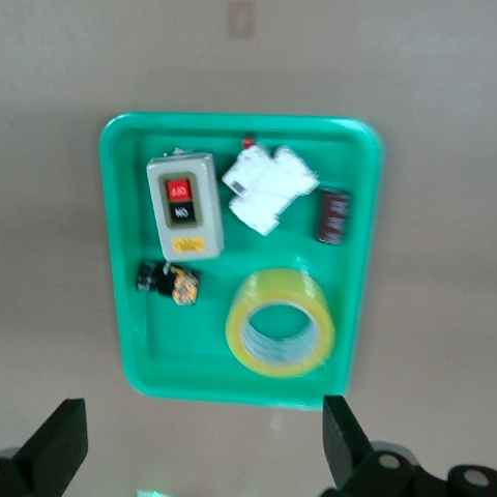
What is wider in real life, the green tray at [174, 349] or the yellow roll?
The green tray.
Reply with right or left: which side of the yellow roll is the green tray at [174, 349] on in the image?
Left.
